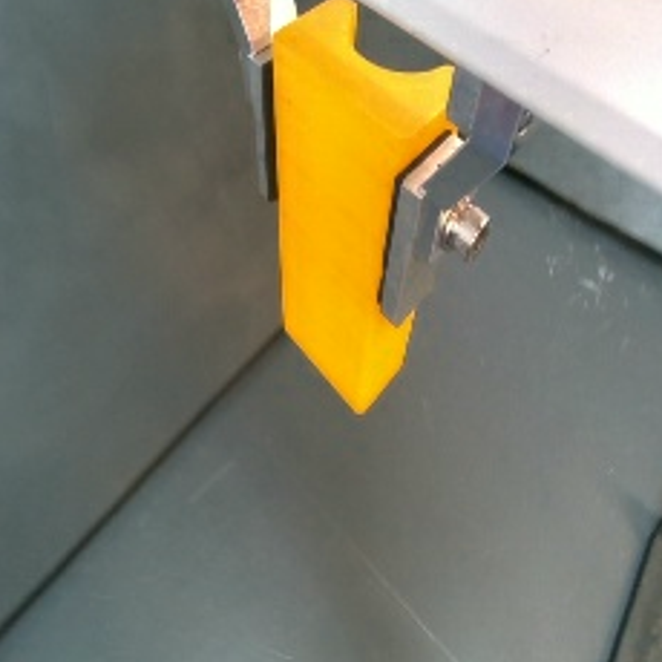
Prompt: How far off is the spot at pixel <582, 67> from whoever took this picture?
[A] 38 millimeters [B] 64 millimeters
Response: B

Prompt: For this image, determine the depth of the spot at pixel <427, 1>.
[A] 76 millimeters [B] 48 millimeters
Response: A

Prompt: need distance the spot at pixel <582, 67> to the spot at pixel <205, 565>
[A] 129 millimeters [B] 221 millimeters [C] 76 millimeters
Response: B

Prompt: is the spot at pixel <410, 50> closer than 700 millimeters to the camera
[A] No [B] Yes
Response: B

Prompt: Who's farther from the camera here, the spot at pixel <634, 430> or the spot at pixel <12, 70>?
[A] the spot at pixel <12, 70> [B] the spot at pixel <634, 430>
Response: B

